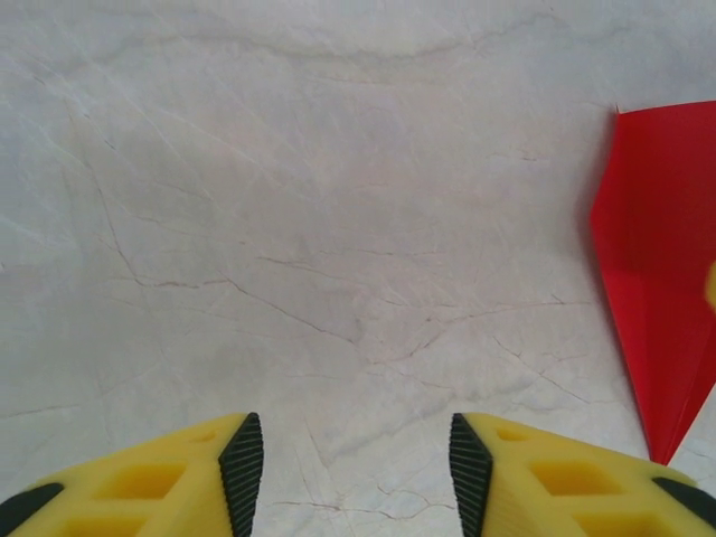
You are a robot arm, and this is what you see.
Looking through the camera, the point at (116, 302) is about 17.2 cm away.
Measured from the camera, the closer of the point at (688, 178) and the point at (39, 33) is the point at (39, 33).
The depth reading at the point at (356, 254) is 20.3 cm.
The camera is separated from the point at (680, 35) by 30.1 cm.
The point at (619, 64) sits 27.8 cm from the camera.
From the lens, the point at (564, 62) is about 26.6 cm away.
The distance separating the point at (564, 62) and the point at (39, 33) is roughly 27.7 cm.
